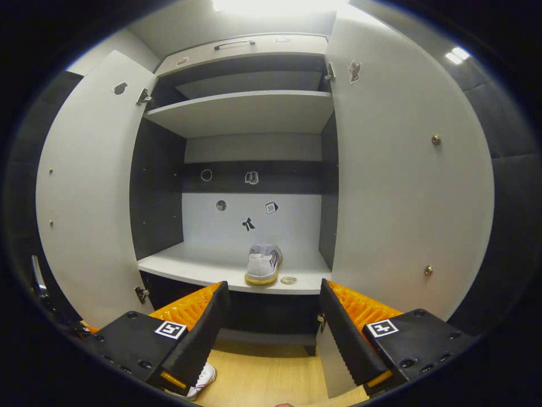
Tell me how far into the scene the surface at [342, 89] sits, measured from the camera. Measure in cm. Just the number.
23.6

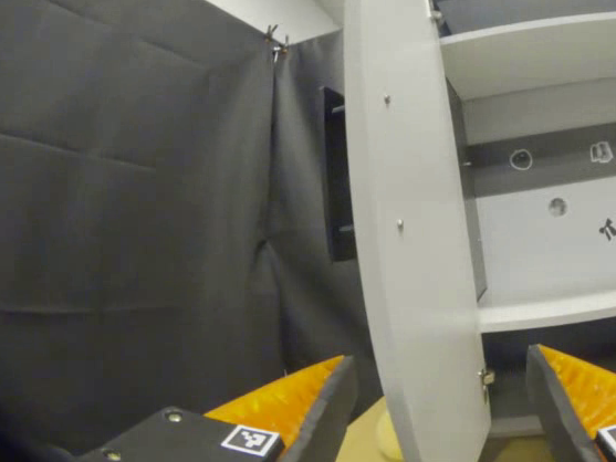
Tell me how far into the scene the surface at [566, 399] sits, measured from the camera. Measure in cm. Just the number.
8.6

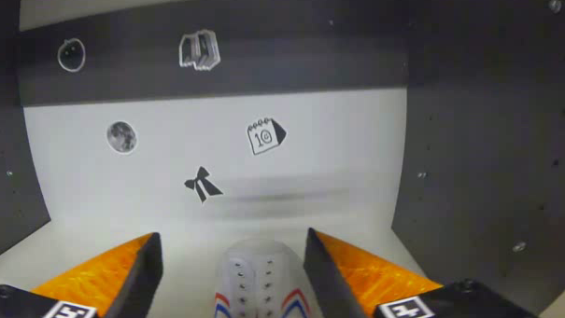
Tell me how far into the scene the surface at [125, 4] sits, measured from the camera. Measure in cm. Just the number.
25.4

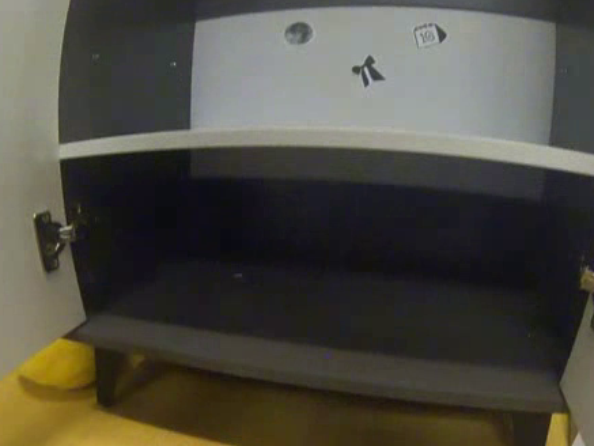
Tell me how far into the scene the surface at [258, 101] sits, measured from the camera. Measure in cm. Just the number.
58.1

